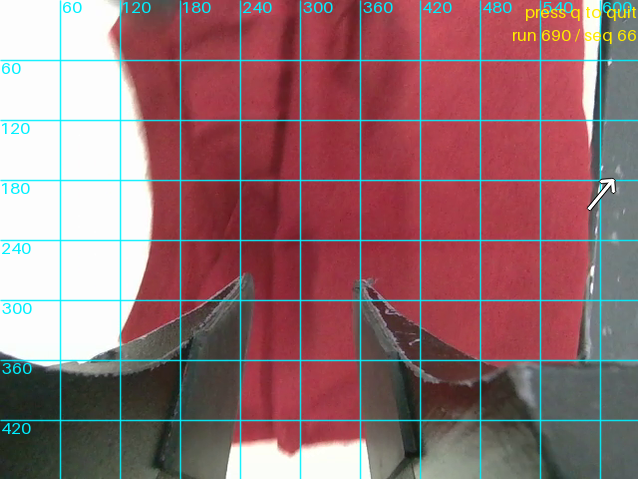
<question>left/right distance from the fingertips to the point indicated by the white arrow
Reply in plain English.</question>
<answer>The lateral move that lines the hand up with the point indicated by the white arrow is 0.194 meters to the right.</answer>
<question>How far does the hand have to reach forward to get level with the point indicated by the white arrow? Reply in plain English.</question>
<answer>Along the tool axis, the point indicated by the white arrow sits beyond the tool tip by 0.109 meters.</answer>
